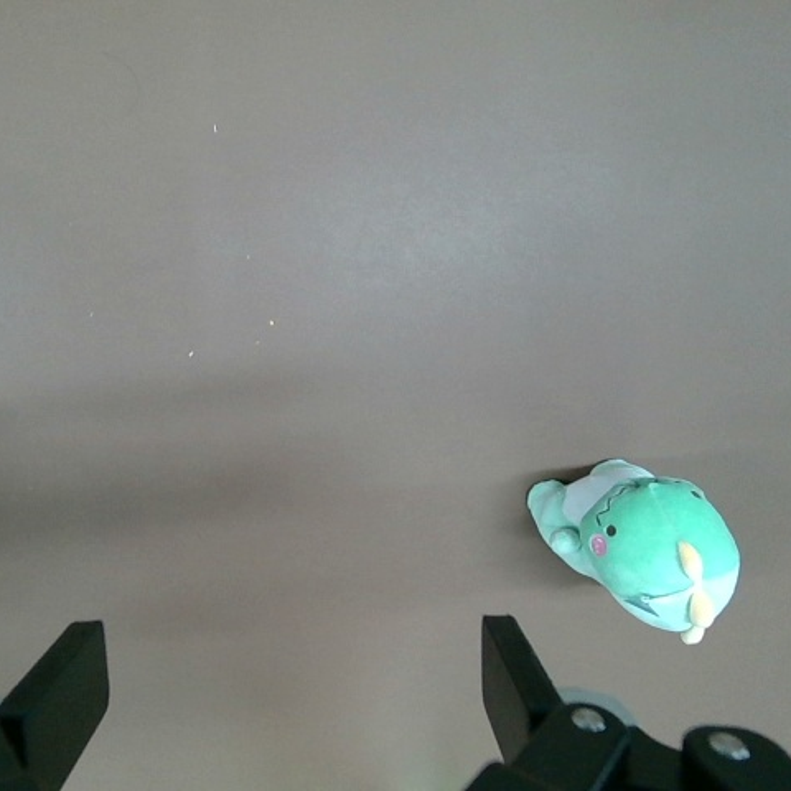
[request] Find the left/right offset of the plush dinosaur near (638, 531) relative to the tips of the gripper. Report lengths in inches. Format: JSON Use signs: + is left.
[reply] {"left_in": -8.8}
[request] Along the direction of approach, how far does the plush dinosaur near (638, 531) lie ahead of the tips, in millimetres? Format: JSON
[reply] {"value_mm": 273}
